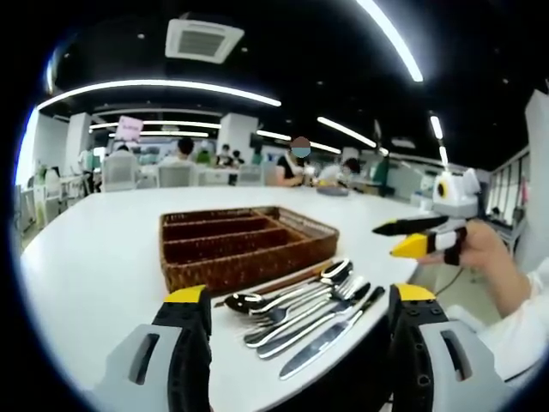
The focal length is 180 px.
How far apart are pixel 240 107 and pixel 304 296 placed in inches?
183.81

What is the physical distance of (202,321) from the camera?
0.071 meters

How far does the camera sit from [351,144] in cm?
451.4

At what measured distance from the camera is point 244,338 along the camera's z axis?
155mm

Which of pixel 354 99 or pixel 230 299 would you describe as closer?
pixel 230 299

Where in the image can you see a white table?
(103, 266)

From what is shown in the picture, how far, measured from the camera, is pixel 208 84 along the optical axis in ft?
8.494

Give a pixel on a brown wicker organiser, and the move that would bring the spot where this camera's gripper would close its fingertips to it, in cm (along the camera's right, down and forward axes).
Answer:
[244, 245], offset (-8.9, 1.4, 21.1)

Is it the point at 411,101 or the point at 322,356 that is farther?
the point at 411,101

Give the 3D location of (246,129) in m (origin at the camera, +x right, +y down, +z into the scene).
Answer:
(-1.116, -1.984, 3.990)

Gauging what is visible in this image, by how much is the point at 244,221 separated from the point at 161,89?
4.620 m

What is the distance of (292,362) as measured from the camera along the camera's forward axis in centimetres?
13.3

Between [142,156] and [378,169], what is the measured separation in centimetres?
499.8

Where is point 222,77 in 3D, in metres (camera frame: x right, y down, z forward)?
(-1.383, -2.630, 2.673)

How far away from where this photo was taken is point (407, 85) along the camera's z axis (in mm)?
2098

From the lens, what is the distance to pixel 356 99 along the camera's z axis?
311.3 centimetres

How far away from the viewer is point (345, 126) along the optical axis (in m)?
4.092

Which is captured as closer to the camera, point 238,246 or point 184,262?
point 184,262

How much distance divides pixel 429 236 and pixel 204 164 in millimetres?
3414

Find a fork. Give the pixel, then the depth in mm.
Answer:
(280,314), 202 mm
